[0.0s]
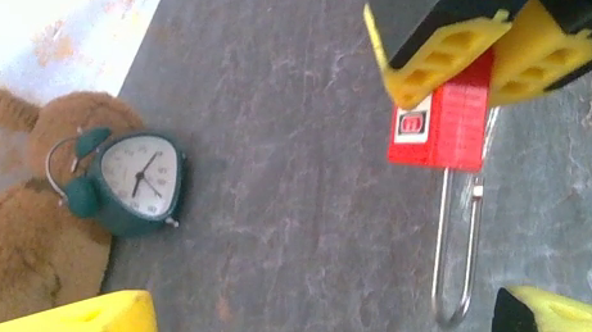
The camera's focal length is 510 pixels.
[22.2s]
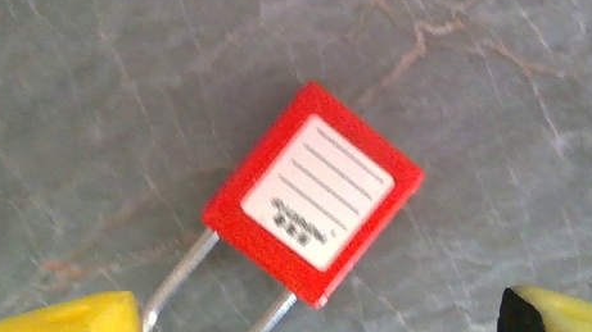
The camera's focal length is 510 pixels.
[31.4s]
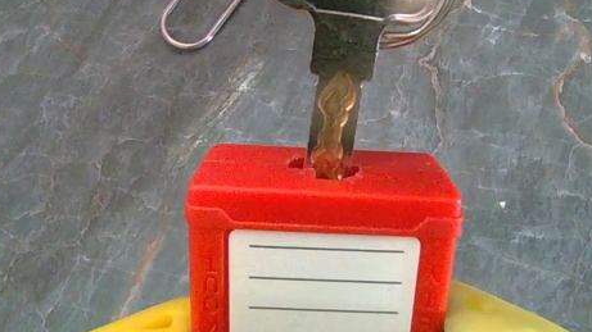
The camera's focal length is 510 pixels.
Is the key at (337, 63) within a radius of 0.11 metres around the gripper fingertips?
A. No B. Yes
B
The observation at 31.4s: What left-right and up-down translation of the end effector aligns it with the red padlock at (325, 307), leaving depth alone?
Right 0.001 metres, up 0.018 metres
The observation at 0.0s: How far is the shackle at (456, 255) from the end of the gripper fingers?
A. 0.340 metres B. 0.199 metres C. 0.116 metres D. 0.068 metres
B
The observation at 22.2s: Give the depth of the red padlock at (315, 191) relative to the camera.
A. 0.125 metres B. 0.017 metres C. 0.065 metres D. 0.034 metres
A
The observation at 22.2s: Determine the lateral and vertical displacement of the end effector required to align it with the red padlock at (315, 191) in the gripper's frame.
Left 0.001 metres, up 0.003 metres
